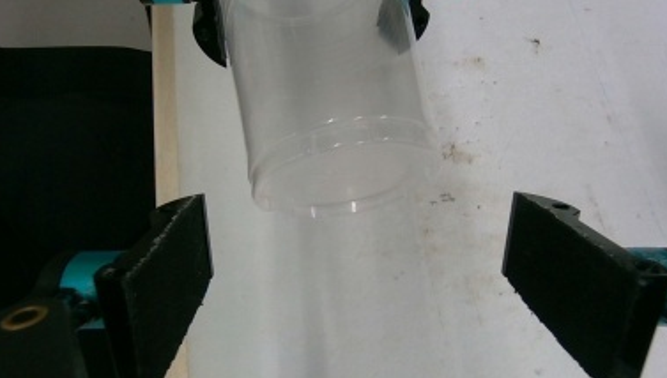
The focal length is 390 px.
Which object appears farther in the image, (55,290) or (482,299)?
(482,299)

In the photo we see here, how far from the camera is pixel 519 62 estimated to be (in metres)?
0.282

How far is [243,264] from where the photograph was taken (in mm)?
217

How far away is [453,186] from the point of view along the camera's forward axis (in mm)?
247

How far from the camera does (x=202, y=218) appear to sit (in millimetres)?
97

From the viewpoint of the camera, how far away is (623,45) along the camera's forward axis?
0.298m

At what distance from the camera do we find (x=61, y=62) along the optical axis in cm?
44.6

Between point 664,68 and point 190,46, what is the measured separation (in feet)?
1.124

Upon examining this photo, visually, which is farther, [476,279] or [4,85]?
[4,85]

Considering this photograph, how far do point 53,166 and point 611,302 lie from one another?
1.335 ft

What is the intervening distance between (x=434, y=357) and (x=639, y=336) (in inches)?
6.31

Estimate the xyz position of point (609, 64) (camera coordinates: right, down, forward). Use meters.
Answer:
(0.202, -0.091, 0.291)

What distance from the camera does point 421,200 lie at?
241mm

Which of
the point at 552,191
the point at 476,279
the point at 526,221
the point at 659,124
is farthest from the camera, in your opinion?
the point at 659,124

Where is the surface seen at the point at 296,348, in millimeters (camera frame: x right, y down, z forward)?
(-20, 87, 206)

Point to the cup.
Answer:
[331,119]

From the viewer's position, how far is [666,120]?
0.281 meters

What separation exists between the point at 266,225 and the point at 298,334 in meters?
0.064
